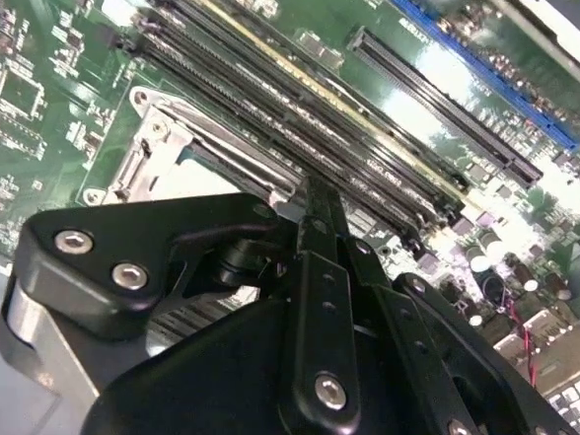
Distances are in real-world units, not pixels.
The distance from point (24, 370) to point (423, 402) is 78 millimeters.
The nearer to the camera, of point (16, 175) and point (423, 402), is point (423, 402).
The camera's distance to point (502, 223) is greater than its distance to point (253, 344) by 99 millimeters.
From where the picture was taken, point (217, 19) is about 145 millimeters away.
The distance of point (77, 214) from point (16, 175) is about 140 millimeters.
Point (77, 214) is at a depth of 77 millimeters.
